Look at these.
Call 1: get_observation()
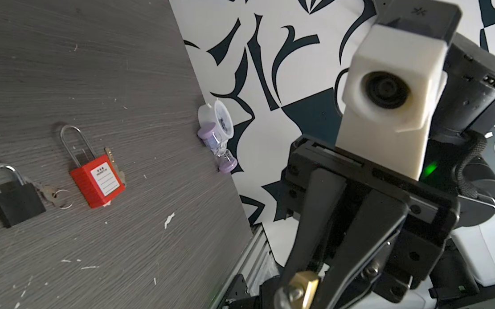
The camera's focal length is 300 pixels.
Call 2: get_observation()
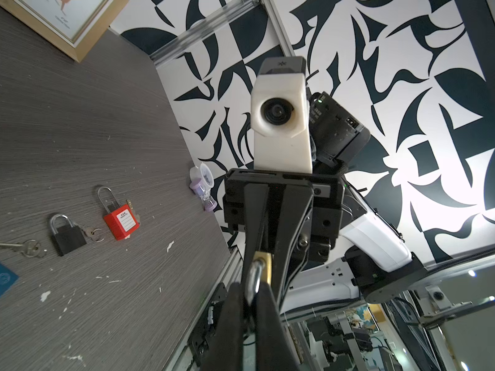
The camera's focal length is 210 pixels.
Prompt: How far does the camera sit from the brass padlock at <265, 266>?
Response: around 10.6 cm

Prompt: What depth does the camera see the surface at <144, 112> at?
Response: around 55.9 cm

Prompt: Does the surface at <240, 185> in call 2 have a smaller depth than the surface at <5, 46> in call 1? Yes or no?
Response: yes

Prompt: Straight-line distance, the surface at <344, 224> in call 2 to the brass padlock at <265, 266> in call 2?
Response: around 21.3 cm

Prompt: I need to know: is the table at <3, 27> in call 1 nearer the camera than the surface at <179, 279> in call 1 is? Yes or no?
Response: yes

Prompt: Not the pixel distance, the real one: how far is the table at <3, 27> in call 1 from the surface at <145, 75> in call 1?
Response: around 21.2 cm

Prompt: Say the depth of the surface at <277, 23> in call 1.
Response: around 71.4 cm

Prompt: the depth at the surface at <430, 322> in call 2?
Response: around 56.5 cm

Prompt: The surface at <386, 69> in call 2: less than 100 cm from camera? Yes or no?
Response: yes

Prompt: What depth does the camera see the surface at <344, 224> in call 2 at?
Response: around 28.1 cm

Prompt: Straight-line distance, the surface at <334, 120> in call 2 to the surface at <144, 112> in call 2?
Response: around 52.5 cm

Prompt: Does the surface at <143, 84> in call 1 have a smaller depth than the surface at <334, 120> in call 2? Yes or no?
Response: no

